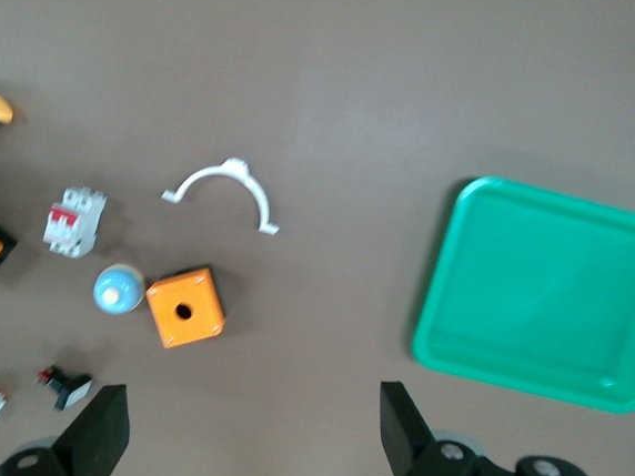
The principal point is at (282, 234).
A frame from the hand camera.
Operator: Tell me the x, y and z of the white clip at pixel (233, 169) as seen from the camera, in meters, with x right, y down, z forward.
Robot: (-0.062, -0.083, 0.545)
